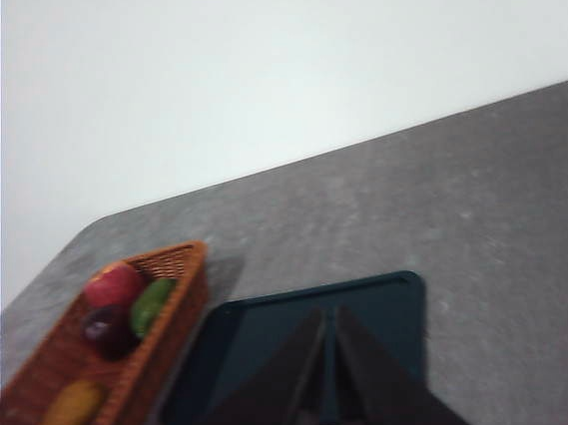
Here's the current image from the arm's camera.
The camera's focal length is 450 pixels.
Input: If I'm the end effector, what's the offset to the dark teal tray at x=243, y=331 from my fingertips (centimetres)?
Output: Relative to the jaws and in their own frame, the dark teal tray is 9.5 centimetres to the left, 23.4 centimetres down and 31.8 centimetres forward.
